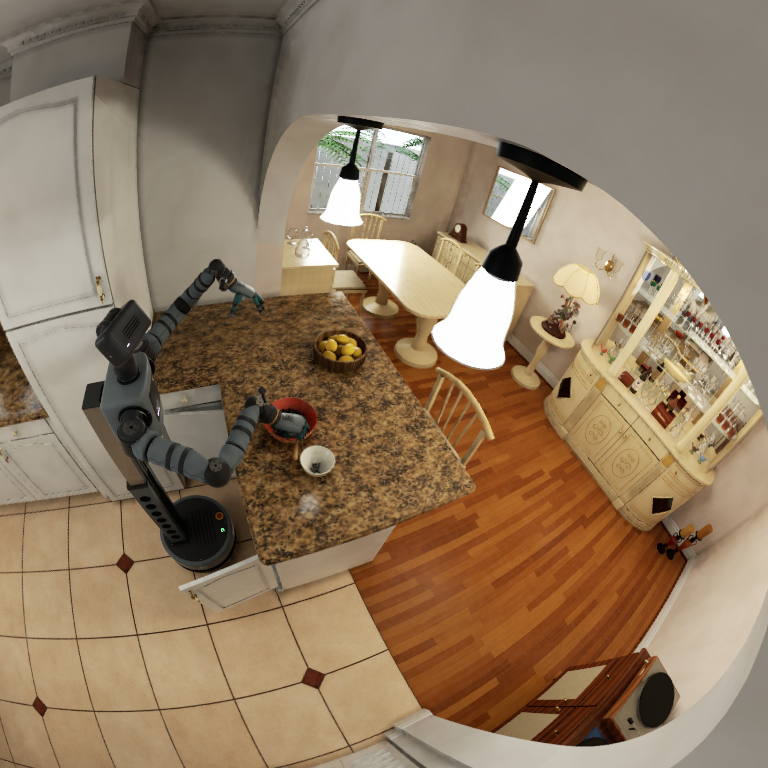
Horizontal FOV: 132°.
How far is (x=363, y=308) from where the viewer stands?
3.927 metres

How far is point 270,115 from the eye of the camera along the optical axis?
1.207 metres

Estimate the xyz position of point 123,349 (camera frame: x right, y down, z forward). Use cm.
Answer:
(-64.8, -8.6, 65.0)

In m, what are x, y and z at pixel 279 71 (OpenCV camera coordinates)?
(-0.490, -1.466, 1.020)

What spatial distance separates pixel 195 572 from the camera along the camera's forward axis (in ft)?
4.987

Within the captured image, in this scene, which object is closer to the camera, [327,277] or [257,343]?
[257,343]

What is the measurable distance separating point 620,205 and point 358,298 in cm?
325.4

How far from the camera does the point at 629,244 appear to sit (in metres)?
2.427

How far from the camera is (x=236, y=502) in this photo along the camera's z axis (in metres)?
1.928

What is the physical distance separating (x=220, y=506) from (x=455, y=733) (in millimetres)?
1664

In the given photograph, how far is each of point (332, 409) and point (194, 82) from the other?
5.864ft

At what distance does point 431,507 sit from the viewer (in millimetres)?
1227

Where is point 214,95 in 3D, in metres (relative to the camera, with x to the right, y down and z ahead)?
(-0.830, -1.413, 1.046)

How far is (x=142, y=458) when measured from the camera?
27.77 inches

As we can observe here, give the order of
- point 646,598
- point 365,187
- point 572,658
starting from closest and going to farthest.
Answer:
point 572,658 < point 646,598 < point 365,187

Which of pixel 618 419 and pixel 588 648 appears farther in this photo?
pixel 618 419

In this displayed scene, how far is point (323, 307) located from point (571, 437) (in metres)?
2.629

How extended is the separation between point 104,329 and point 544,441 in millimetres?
3321

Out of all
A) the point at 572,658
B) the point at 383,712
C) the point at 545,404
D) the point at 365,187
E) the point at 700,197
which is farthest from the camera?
the point at 365,187

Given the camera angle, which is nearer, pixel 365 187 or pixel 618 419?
pixel 618 419

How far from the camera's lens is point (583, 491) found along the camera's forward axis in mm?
2578

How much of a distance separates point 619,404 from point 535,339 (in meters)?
1.547

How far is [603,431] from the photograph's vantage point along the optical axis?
102.49 inches
